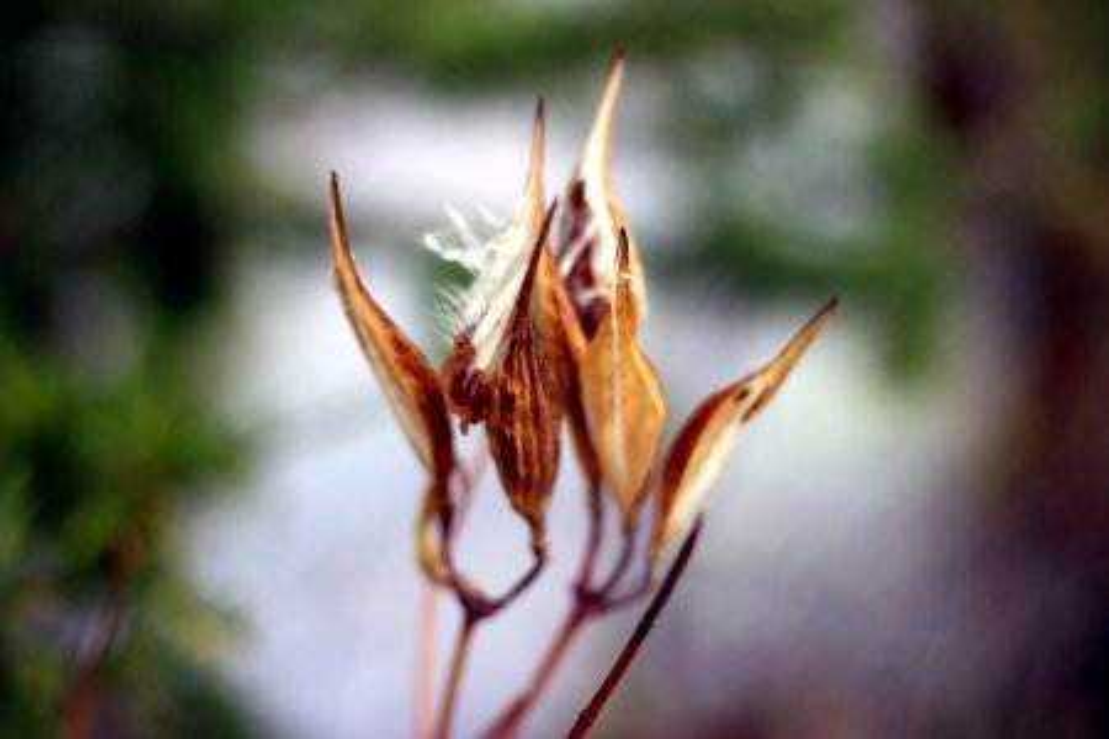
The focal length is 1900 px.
Euclidean distance the point at (x=688, y=503) to the dried seed pod located at (x=526, y=410): 4.2 centimeters
the dried seed pod located at (x=526, y=410) distance from lens: 35.2 centimeters
camera depth of the brown pod husk located at (x=395, y=370): 35.2 centimeters
the point at (x=688, y=503) depth estimate: 37.2 centimeters
the point at (x=686, y=481) ↔ the brown pod husk located at (x=395, y=370) distance: 6.2 centimeters
